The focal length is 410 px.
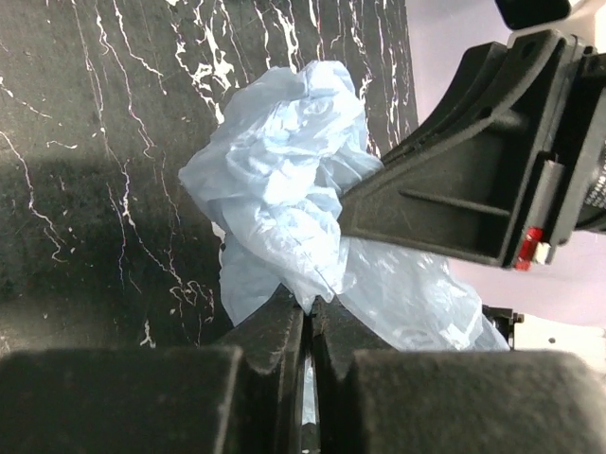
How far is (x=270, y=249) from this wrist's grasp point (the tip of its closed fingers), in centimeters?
3.6

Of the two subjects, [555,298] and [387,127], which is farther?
[555,298]

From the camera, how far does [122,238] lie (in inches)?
8.07

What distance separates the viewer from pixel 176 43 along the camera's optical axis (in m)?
0.240

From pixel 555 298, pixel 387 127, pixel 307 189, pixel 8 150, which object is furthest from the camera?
pixel 555 298

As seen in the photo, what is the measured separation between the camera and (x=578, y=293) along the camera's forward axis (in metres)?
0.673

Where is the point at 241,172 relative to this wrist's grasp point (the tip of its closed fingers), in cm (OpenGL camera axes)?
(-1.9, 3.5, 2.9)

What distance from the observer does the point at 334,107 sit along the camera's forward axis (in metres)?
0.136

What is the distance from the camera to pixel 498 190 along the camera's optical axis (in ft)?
0.579

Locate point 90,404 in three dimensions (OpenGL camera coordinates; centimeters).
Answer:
(-1.6, -1.4, -3.1)

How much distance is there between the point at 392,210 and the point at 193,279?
13.1 cm

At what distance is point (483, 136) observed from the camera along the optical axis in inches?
6.78

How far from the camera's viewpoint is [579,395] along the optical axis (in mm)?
30

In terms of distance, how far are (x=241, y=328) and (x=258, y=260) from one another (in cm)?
4.3

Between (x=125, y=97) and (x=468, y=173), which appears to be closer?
(x=468, y=173)

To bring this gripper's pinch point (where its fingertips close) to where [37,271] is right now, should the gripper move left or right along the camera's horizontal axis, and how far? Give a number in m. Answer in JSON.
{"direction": "left", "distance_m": 0.111}

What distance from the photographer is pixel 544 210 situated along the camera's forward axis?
0.567 feet

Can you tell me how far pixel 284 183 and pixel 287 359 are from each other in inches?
2.46

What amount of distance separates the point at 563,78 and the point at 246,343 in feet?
0.541

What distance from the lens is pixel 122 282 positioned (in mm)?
204

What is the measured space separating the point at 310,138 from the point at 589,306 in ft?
2.429

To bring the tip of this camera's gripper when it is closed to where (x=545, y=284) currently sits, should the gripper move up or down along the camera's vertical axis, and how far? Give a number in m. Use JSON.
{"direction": "down", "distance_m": 0.081}

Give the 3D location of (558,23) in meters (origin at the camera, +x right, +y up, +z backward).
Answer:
(0.121, 0.097, -0.189)

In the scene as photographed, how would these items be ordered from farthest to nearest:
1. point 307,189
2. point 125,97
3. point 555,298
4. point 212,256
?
point 555,298
point 212,256
point 125,97
point 307,189

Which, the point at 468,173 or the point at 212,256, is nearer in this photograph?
the point at 468,173

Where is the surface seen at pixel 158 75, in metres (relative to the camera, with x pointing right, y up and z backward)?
(-0.080, 0.084, -0.228)

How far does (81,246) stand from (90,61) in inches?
3.44
